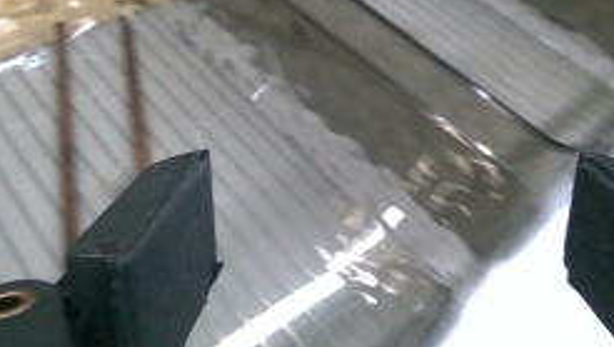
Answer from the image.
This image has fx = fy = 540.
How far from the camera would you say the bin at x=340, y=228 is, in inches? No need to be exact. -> 9 inches
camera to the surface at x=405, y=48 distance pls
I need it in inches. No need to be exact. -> 8 inches
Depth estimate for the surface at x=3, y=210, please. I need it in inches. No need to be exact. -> 9 inches
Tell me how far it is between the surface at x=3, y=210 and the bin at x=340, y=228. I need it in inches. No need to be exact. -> 5 inches
